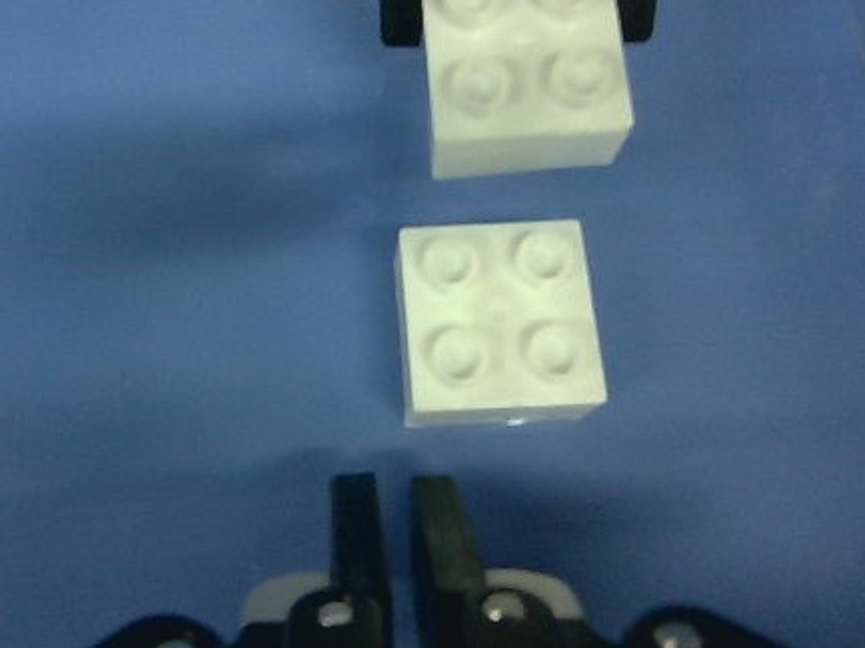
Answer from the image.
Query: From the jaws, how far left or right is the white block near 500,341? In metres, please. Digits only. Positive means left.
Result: -0.017
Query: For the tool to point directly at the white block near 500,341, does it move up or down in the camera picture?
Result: up
